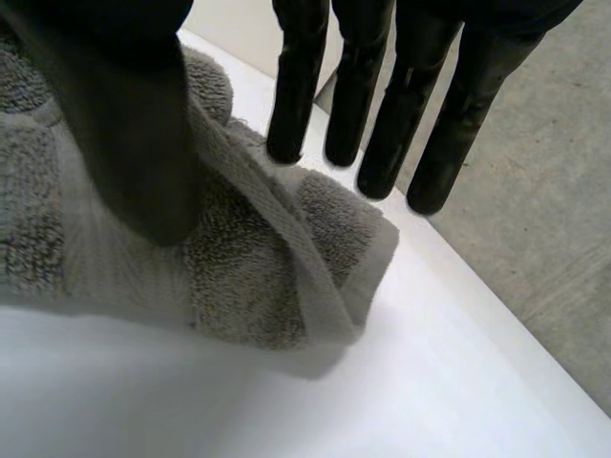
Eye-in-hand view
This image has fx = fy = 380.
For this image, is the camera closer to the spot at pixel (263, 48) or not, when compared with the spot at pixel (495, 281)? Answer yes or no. no
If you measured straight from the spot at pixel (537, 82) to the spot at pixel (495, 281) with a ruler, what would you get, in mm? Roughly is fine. approx. 279mm
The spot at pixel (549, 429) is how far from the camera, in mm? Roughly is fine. approx. 304mm
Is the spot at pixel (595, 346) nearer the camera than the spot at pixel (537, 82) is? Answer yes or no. yes
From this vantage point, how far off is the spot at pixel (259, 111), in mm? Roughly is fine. approx. 535mm
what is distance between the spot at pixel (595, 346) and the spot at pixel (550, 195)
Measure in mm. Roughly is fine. approx. 186mm
